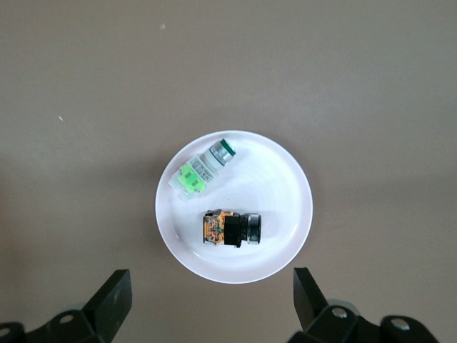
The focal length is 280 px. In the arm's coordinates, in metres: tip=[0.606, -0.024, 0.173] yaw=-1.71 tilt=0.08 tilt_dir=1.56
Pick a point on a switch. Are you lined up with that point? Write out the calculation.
Switch: at (231, 229)
Going straight down, the gripper lands at: (230, 202)
Error right in the picture ≈ 0.003 m
Error up in the picture ≈ -0.024 m
Picture right, in the arm's axes = (cos(yaw), sin(yaw)) = (cos(-1.71), sin(-1.71)) = (-0.139, -0.990)
Picture up, in the arm's axes = (-sin(yaw), cos(yaw)) = (0.990, -0.139)
Move = error right × picture right + error up × picture up = 0.003 × (-0.139, -0.990) + (-0.024) × (0.990, -0.139) = (-0.024, 0.000) m
New position = tip + move = (0.606, -0.024) + (-0.024, 0.000) = (0.582, -0.024) m
Distance to move = √((-0.024)² + 0.000²) = 0.024 m
Lined up (within 0.02 m)? 0.024 ≥ 0.02, so no
